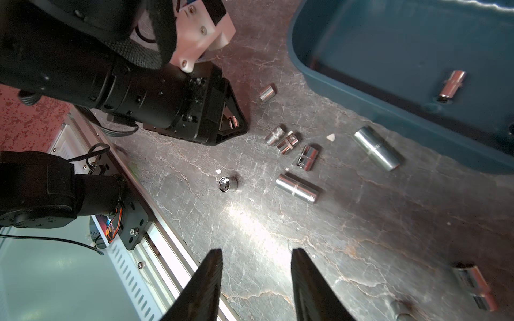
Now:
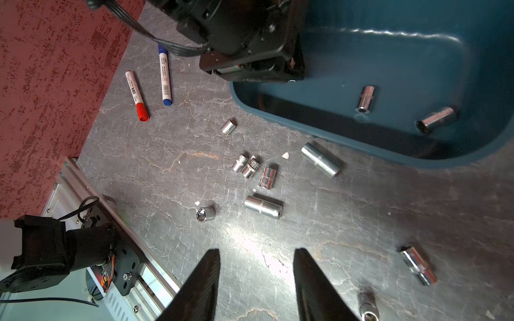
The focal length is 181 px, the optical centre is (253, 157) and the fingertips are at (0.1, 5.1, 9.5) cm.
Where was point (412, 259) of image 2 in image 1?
[471, 279]
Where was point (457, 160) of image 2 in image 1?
out of view
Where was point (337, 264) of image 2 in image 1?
[373, 265]
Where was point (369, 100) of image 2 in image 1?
[455, 88]
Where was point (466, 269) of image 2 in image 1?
out of view
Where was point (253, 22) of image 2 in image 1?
out of view
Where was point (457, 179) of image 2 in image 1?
out of view
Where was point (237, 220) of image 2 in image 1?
[262, 197]
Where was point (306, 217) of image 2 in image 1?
[344, 208]
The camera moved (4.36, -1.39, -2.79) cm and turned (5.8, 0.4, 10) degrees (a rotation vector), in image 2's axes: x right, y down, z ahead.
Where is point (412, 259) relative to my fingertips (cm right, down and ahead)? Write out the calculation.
Same point in image 1: (471, 279)
Lens distortion: small
Without the rotation = (471, 279) rotated by (-5.8, -0.4, -10) degrees = (503, 263)
Parallax in x = 503 - 412 = 91 px
Pixels from centre = 503 - 253 = 250 px
Depth = (focal length * move right - pixels from centre * move ahead) / parallax = (181 * 4.36 - 250 * (-2.79)) / 91 = (789.16 - (-697.5)) / 91 = 1486.66 / 91 = 16.3 cm
Right of the camera ≈ 14.4 cm
Down from the camera ≈ 8.6 cm
Offset = (right, down, depth) - fingertips = (14.4, 8.6, 16.3) - (0.1, 5.1, 9.5) = (14.3, 3.5, 6.8) cm
Between the fingers? no
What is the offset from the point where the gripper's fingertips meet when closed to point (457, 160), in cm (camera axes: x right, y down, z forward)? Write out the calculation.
Same point in image 1: out of view, so can't triangulate
Depth by eye ≈ 12.4 cm
Right of the camera = (x - centre x) * depth / focal length = (457 - 253) * 12.4 / 181 = 14.0 cm
Down from the camera = (y - centre y) * depth / focal length = (160 - 157) * 12.4 / 181 = 0.2 cm
Offset = (right, down, depth) - fingertips = (14.0, 0.2, 12.4) - (0.1, 5.1, 9.5) = (13.9, -4.9, 2.9) cm
Between the fingers? no
